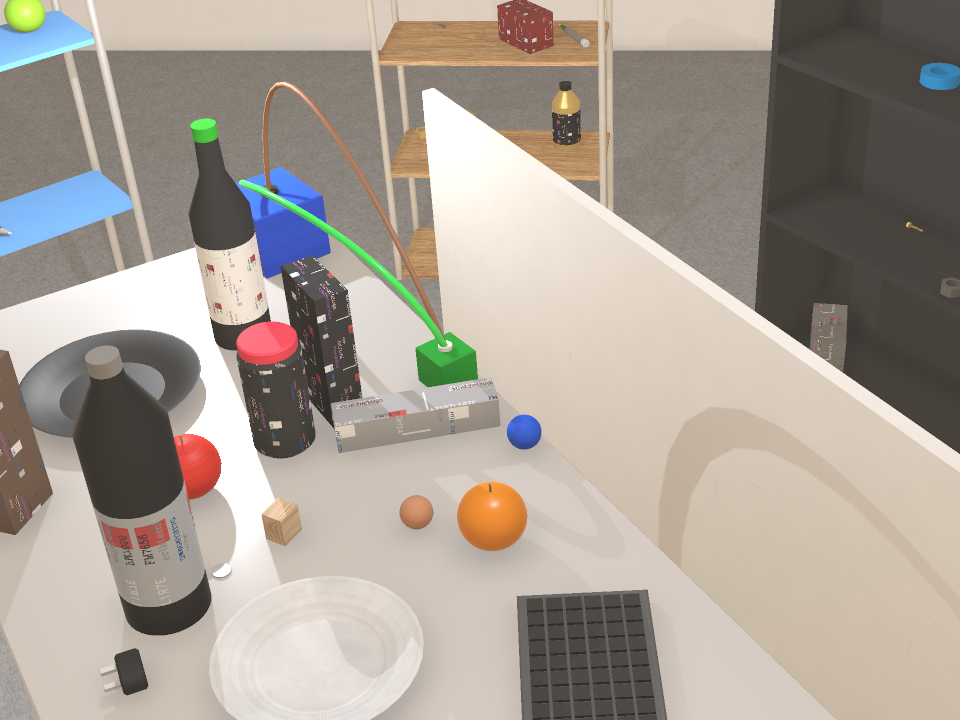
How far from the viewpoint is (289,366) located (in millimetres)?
1527

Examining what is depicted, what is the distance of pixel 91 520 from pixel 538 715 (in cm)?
57.5

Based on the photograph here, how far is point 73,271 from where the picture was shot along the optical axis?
3621 mm

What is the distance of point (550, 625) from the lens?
133.9cm

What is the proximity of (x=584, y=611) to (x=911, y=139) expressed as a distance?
1.321m

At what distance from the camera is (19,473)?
4.936 feet

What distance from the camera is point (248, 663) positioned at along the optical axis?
4.368 feet

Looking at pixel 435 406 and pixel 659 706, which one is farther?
pixel 435 406

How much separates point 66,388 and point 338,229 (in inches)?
79.87

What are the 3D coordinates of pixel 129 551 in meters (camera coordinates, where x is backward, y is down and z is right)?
(-1.314, 0.182, -0.332)

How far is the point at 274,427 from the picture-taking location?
1563mm

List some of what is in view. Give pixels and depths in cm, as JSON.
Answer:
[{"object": "plate", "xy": [317, 652], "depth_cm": 134.3}]

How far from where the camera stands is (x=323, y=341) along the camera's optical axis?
1.565 meters

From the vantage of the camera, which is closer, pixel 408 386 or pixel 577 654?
pixel 577 654

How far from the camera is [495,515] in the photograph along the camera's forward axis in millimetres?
1408

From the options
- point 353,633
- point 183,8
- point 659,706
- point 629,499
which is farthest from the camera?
point 183,8

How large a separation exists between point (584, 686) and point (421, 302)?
2.184 metres

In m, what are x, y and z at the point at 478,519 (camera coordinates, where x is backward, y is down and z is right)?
(-1.410, 0.162, -0.002)
